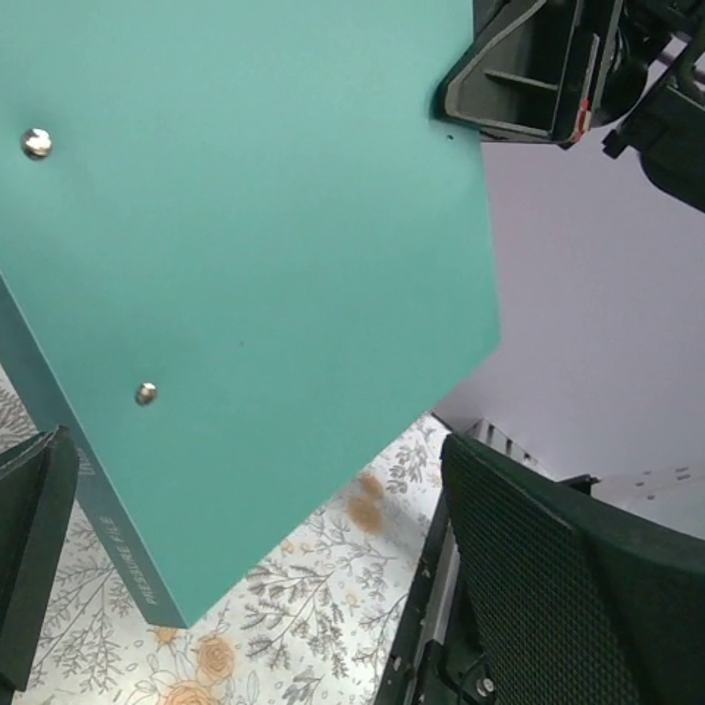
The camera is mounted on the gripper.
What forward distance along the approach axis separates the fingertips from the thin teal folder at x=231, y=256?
8.9 centimeters.
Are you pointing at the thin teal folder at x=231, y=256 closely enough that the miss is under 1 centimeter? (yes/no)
No.
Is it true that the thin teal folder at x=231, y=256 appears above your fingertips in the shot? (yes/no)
Yes.
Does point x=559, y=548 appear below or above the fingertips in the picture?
Below.
